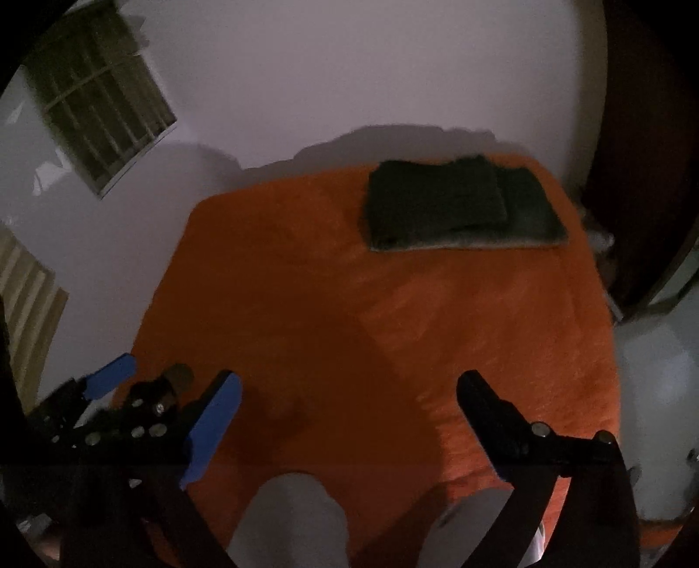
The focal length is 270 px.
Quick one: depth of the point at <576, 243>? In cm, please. 54.2
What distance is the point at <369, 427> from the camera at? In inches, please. 17.9
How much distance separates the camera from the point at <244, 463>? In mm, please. 453
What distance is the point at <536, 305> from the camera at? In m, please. 0.496
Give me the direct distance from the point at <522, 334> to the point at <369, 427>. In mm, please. 363
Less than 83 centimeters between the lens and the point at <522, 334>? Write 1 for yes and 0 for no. 1
